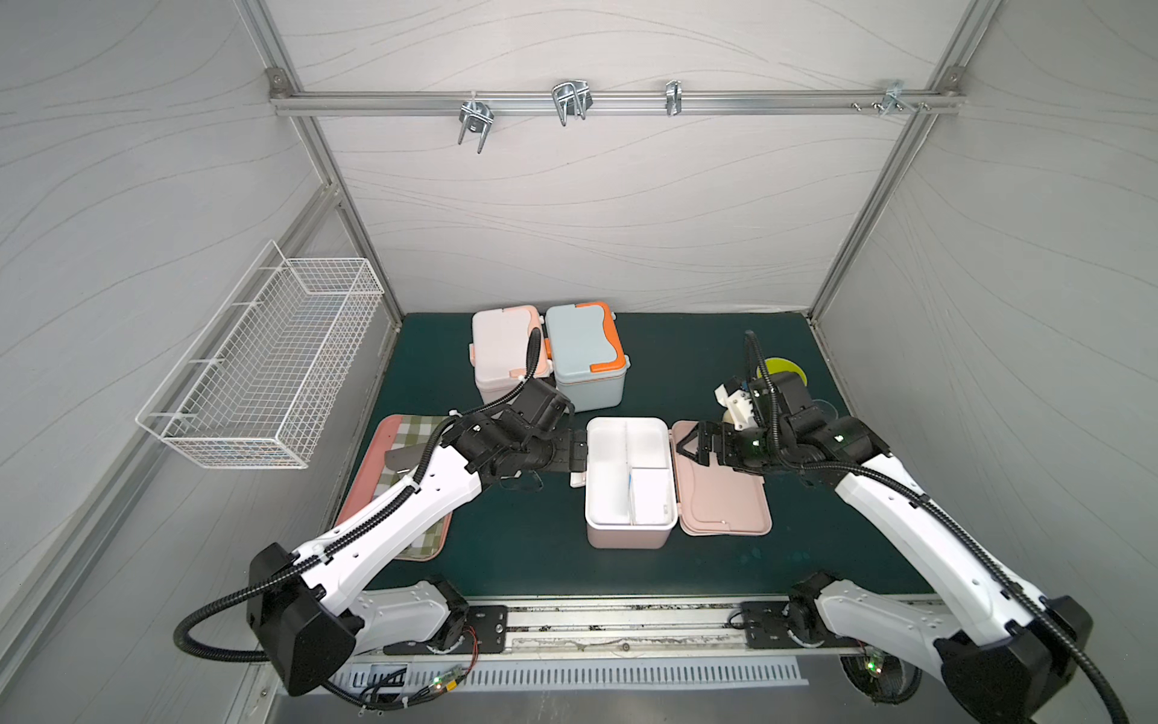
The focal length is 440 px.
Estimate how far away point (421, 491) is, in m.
0.470
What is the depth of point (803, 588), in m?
0.676
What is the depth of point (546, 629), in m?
0.763
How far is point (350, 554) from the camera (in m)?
0.419
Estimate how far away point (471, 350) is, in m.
0.977
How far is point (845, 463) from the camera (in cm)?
49.8
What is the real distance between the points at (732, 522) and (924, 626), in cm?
30.9
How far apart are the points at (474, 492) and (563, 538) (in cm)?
39.5
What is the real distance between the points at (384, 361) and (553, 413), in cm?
79.6
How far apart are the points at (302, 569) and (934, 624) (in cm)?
66.6
